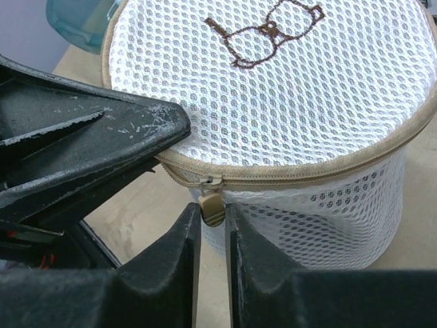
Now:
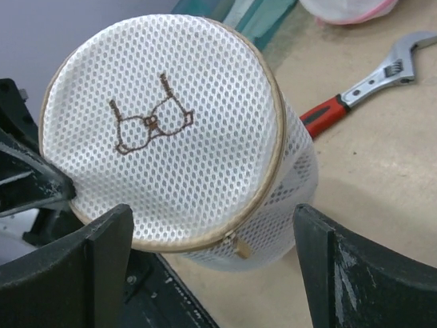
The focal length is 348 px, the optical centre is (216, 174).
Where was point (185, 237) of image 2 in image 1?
moved
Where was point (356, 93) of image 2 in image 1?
hidden
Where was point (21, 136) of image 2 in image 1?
moved
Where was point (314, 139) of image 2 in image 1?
hidden
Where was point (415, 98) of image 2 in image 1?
out of view
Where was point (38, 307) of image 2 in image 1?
on the gripper
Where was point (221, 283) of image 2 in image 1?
hidden
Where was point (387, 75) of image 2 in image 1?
hidden
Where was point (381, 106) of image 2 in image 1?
hidden
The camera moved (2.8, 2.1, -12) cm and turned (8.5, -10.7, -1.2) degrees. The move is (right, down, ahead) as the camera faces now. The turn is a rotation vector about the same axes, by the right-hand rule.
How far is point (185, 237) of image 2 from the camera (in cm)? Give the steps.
Match in image 1: it moved, so can't triangulate
Estimated depth ≈ 21.6 cm
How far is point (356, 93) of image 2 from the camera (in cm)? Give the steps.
Match in image 1: hidden, so can't triangulate
Estimated depth ≈ 42.8 cm
